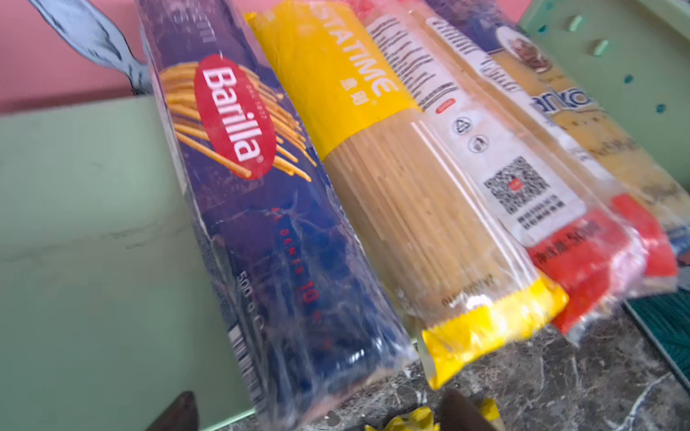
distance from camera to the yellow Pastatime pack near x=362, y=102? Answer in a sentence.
The yellow Pastatime pack near x=362, y=102 appears at a camera distance of 19.1 centimeters.
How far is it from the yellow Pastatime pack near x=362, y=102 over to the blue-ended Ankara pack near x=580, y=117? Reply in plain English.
Straight-line distance, the yellow Pastatime pack near x=362, y=102 to the blue-ended Ankara pack near x=580, y=117: 15.5 centimeters.
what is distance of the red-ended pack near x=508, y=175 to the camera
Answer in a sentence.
By my estimate, the red-ended pack near x=508, y=175 is 18.6 centimeters from the camera.
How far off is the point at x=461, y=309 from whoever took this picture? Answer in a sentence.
The camera sees the point at x=461, y=309 at a depth of 14.1 centimeters.
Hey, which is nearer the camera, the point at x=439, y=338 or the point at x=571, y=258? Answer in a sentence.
Of the point at x=439, y=338 and the point at x=571, y=258, the lower depth value goes to the point at x=439, y=338.
